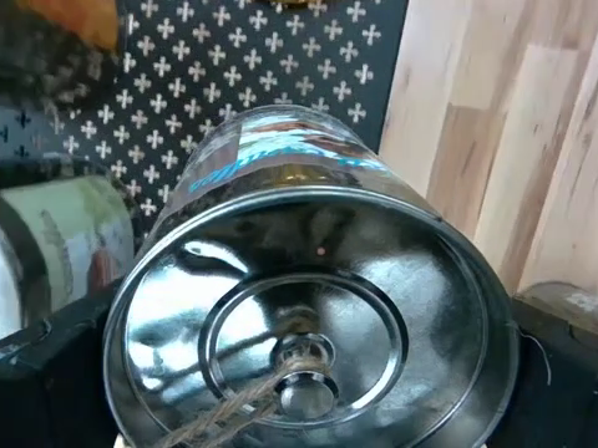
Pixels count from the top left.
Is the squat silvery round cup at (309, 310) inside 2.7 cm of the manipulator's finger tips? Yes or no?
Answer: No
